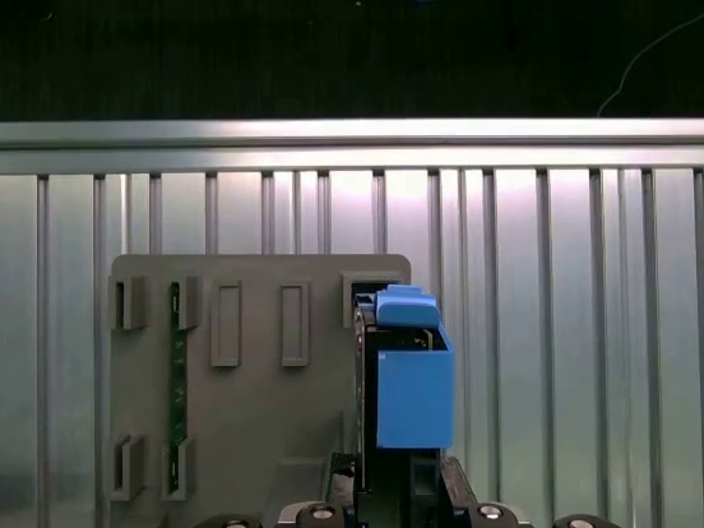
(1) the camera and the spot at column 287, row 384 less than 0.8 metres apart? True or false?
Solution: true
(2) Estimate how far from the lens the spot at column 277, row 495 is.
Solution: about 0.347 metres
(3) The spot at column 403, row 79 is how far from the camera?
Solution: about 1.160 metres
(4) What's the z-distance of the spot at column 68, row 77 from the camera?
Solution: about 1.155 metres
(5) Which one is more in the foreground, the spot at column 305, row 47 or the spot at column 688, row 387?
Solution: the spot at column 688, row 387
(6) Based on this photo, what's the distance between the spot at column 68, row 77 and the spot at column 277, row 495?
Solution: about 1.163 metres
